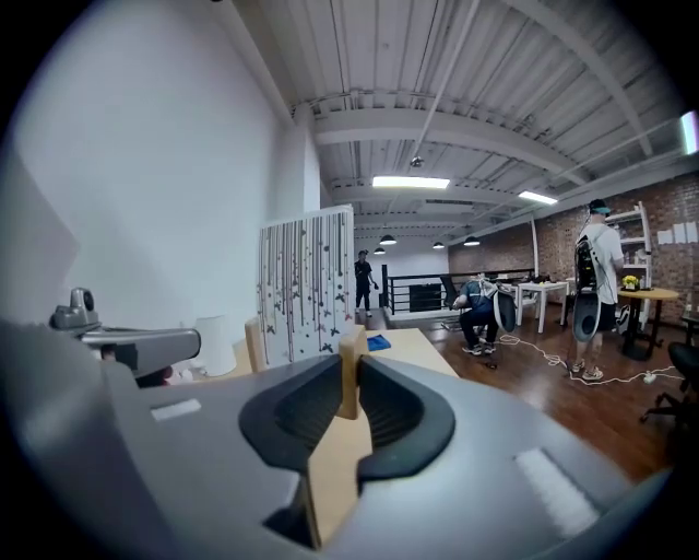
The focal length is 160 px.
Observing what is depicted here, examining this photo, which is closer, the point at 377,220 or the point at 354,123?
the point at 354,123

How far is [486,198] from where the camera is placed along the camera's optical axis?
3068 mm

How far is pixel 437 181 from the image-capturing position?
2.08 metres

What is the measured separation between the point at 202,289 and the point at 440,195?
4106 millimetres

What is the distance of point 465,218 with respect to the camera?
4.11m

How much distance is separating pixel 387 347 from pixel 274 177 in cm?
150.9

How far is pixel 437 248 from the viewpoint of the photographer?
181.40 inches

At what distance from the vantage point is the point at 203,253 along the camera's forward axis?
0.59 m

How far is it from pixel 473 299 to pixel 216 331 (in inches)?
88.46

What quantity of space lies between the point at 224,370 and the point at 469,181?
172.75 inches

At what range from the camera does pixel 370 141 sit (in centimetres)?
195.5

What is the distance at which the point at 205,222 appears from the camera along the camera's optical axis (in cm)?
58.8

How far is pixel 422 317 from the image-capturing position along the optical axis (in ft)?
11.17

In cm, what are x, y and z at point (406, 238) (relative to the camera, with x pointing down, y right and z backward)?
(-110.5, 151.0, -470.1)

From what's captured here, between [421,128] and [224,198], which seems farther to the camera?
[421,128]

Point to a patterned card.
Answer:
[305,284]

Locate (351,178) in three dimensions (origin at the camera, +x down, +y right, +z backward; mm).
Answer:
(-1932, -93, -2992)

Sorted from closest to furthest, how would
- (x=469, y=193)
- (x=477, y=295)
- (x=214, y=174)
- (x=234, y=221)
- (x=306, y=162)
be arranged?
(x=214, y=174) → (x=234, y=221) → (x=306, y=162) → (x=477, y=295) → (x=469, y=193)
